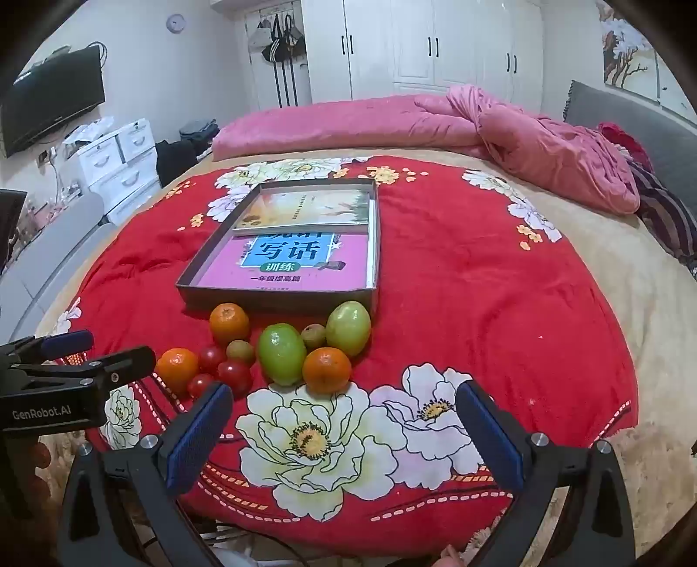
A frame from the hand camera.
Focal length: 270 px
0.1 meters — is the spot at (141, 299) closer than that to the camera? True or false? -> False.
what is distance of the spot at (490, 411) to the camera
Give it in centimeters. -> Approx. 8.1 centimeters.
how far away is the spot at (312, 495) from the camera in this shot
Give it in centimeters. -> Approx. 16.0 centimeters.
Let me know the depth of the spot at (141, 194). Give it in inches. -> Approx. 43.6 inches.
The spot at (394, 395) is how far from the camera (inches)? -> Approx. 7.7 inches.
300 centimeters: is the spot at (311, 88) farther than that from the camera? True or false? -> False.
